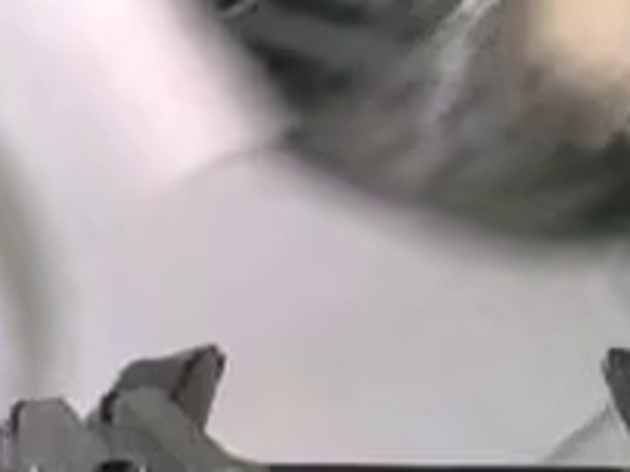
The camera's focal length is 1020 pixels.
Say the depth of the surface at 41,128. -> It's about 18.8 inches away.
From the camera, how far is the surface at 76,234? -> 19.2 inches, roughly.
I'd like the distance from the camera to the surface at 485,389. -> That's 21.7 inches.
